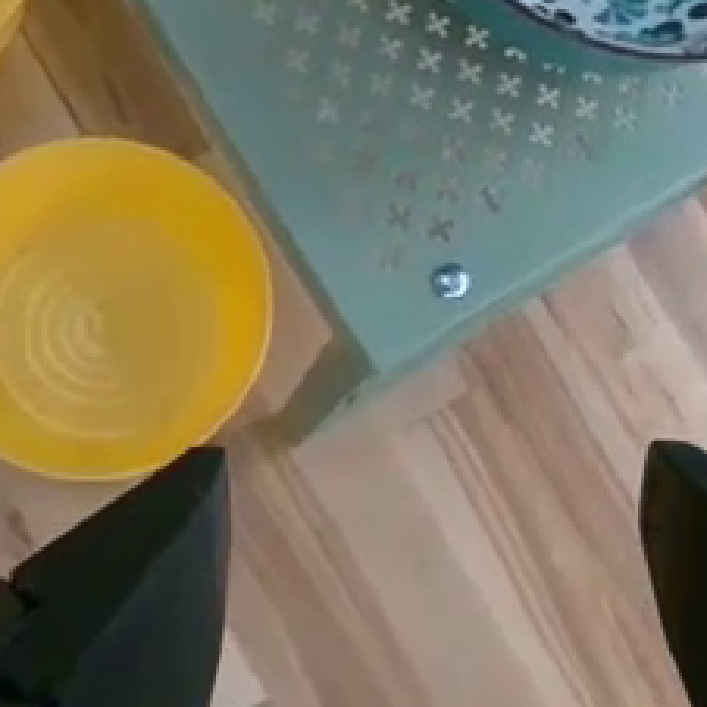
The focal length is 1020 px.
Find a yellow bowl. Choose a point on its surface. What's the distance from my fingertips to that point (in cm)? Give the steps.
Where the fingertips would meet: pixel (450, 484), depth ≈ 10.9 cm
Yellow bowl: pixel (95, 276), depth ≈ 39.0 cm
Ahead = object depth - fingertip depth = 39.0 - 10.9 = 28.1 cm
Right of the fingertips ≈ -10.9 cm
Down from the fingertips ≈ -3.2 cm
Straight-line distance = √(ahead² + right² + down²) = √(28.1² + (-10.9)² + (-3.2)²) = 30.3 cm
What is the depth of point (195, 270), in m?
0.395
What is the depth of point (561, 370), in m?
0.421
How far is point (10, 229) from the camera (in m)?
0.371
